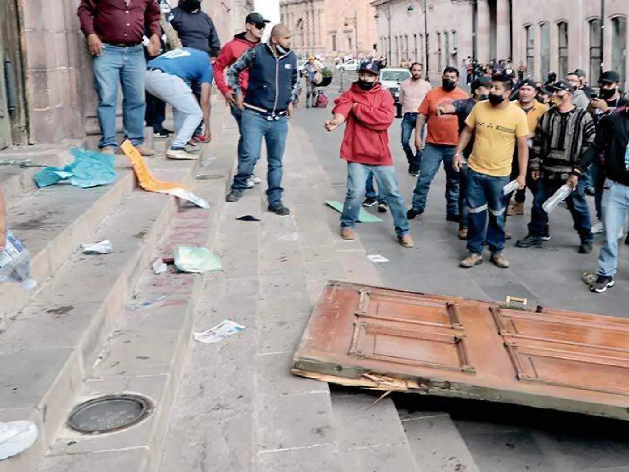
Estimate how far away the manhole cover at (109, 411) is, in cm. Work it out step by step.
Endpoints: (66, 422), (153, 404)
Real span ≈ 37.9 cm
Span in the image = √((153 − 66)² + (422 − 404)²) = 89 px
Focal length ≈ 850 px
Distance = focal length × real span / span in the image = 850 × 37.9 / 89 = 362.0 cm
